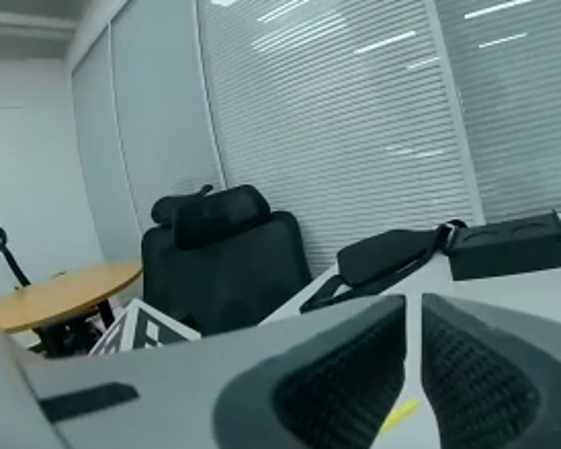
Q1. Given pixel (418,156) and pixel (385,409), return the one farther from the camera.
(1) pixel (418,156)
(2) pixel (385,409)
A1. 1

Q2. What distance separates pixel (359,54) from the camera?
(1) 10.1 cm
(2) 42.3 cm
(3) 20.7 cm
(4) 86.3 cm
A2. 4

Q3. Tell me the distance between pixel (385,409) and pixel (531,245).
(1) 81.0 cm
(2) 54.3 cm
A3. 2

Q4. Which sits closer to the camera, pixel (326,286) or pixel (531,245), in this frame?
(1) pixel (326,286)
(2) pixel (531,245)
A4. 2

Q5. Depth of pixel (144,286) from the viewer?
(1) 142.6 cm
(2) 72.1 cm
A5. 1

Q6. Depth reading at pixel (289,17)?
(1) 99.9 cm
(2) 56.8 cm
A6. 1

